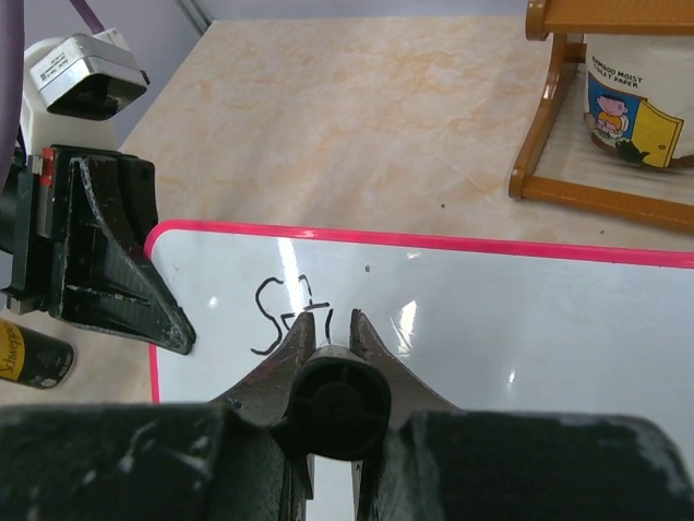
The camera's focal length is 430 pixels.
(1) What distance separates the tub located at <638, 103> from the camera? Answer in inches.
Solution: Looking through the camera, the tub located at <638, 103> is about 12.1 inches away.
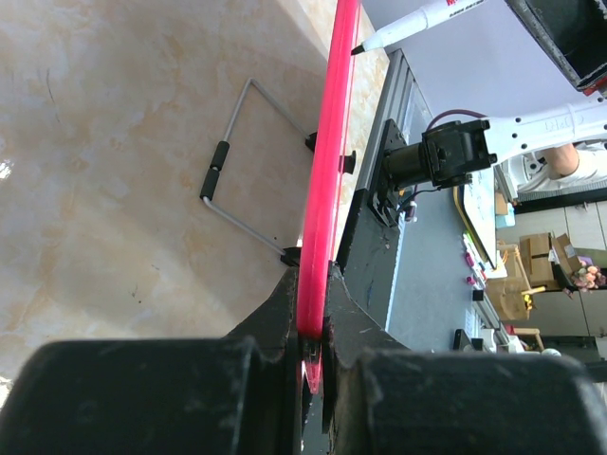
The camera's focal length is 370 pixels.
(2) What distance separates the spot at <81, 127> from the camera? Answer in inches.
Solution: Looking through the camera, the spot at <81, 127> is about 9.2 inches away.
